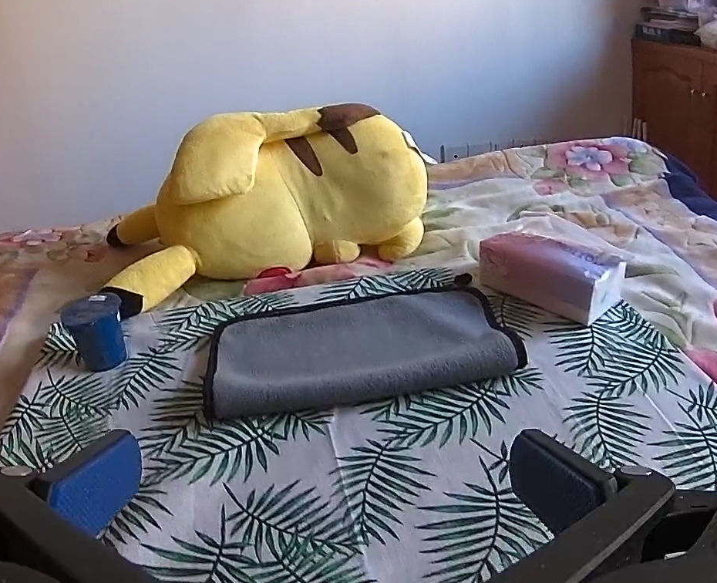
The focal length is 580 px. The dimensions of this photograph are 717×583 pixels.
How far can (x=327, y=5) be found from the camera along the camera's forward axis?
61.71 inches

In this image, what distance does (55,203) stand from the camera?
169.0 cm

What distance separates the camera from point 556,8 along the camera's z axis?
65.27 inches

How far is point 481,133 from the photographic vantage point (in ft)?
5.99

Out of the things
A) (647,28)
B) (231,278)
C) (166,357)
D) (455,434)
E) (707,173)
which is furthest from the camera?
(647,28)

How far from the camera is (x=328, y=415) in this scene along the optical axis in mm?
482

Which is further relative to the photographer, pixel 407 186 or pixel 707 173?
pixel 707 173

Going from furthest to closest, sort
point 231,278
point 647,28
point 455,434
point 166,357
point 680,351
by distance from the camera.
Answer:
point 647,28 → point 231,278 → point 166,357 → point 680,351 → point 455,434

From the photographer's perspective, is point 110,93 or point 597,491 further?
point 110,93

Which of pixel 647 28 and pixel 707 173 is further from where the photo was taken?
pixel 647 28

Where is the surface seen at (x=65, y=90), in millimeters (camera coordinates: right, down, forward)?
(-897, -628, 1531)

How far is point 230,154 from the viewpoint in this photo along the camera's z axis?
27.97 inches

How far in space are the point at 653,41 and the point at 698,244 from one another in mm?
1242

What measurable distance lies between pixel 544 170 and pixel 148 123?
1.20 metres

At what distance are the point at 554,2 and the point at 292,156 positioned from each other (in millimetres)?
1386

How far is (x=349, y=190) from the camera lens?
76.7 cm

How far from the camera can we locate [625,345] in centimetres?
53.8

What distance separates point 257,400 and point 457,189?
66.0cm

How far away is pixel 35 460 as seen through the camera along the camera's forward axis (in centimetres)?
43.5

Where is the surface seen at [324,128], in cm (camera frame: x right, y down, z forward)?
(-4.6, -22.5, 76.9)

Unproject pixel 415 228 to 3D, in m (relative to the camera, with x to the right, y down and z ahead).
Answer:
(0.083, -0.090, 0.822)

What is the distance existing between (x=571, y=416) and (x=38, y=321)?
2.130ft

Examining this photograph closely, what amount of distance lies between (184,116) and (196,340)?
4.118ft
